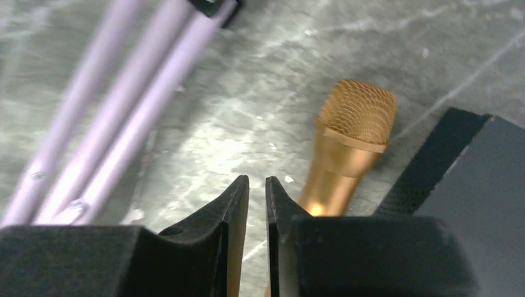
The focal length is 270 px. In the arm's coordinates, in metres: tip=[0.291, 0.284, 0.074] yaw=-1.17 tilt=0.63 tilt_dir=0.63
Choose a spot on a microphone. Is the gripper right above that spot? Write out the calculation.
Microphone: at (354, 120)
Where the gripper would land: (274, 149)
Error right in the picture ≈ 0.052 m
Error up in the picture ≈ 0.031 m
Picture right, in the arm's axes = (cos(yaw), sin(yaw)) = (cos(-1.17), sin(-1.17)) = (0.390, -0.921)
Picture up, in the arm's axes = (-sin(yaw), cos(yaw)) = (0.921, 0.390)
Move = error right × picture right + error up × picture up = 0.052 × (0.390, -0.921) + 0.031 × (0.921, 0.390) = (0.049, -0.036) m
Target = tip + move = (0.291, 0.284) + (0.049, -0.036) = (0.340, 0.248) m
Length of the move = √(0.049² + (-0.036)²) = 0.061 m
Lined up (within 0.02 m)? 0.061 ≥ 0.02, so no
